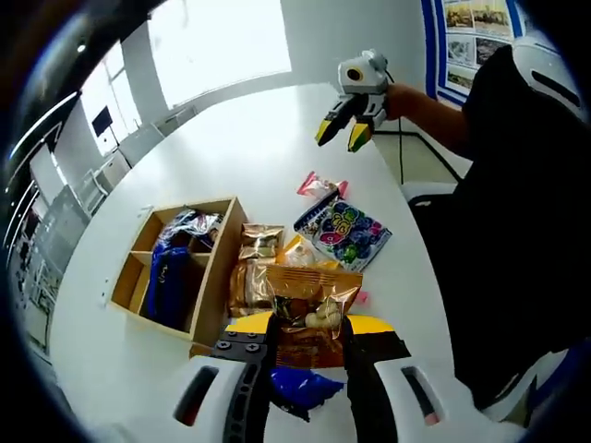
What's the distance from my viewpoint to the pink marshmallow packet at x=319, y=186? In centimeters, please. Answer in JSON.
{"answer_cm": 29.1}
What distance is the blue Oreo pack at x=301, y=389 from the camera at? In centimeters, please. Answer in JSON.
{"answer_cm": 10.9}
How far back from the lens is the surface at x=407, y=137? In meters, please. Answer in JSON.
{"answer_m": 2.055}
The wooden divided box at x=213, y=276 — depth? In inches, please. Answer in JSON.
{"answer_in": 7.6}
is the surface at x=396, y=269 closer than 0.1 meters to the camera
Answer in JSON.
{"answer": false}
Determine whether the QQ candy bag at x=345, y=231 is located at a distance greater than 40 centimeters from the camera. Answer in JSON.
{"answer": false}
